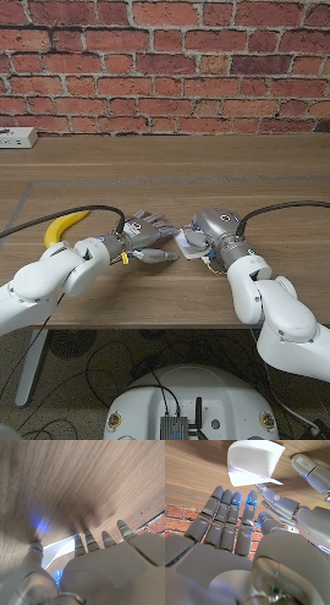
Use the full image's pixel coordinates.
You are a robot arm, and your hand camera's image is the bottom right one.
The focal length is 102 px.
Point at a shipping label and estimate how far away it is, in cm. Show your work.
Position in the image: (254, 459)
Edges: (227, 463), (277, 463)
Apparent size = 277 - 227 = 50 px
True size ≈ 7.6 cm
Depth = focal length * true size / apparent size = 102 * 7.6 / 50 = 15.5 cm
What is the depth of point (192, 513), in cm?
60.3
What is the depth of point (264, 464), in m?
0.157
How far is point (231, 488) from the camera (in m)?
0.262
